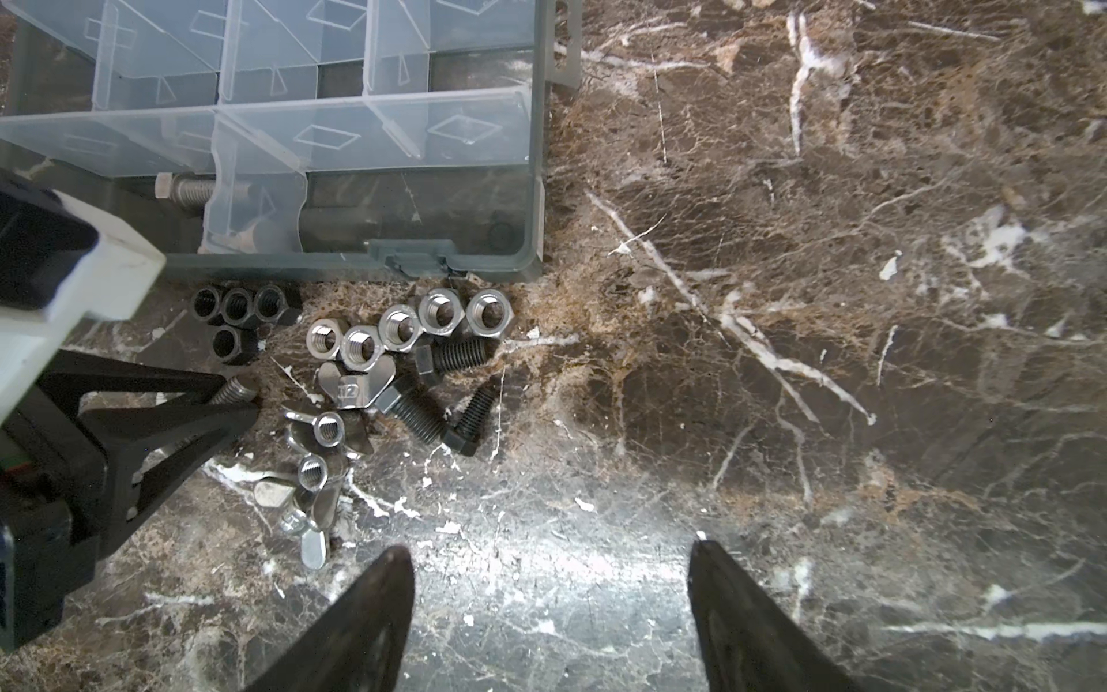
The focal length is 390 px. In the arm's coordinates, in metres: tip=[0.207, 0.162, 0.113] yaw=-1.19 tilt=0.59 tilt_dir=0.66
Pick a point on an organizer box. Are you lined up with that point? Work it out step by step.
Organizer box: pixel (335, 264)
Spot straight below the gripper: (588, 470)
Gap right in the picture ≈ -0.109 m
Gap up in the picture ≈ 0.092 m
Picture right, in the arm's axes = (cos(yaw), sin(yaw)) = (cos(-1.19), sin(-1.19)) = (0.372, -0.928)
Picture up, in the arm's axes = (-sin(yaw), cos(yaw)) = (0.928, 0.372)
Move = gap right × picture right + gap up × picture up = -0.109 × (0.372, -0.928) + 0.092 × (0.928, 0.372) = (0.045, 0.135) m
New position = tip + move = (0.207, 0.162) + (0.045, 0.135) = (0.252, 0.297) m
Length of the move = √(0.045² + 0.135²) = 0.142 m
Lined up (within 0.02 m)? 0.142 ≥ 0.02, so no
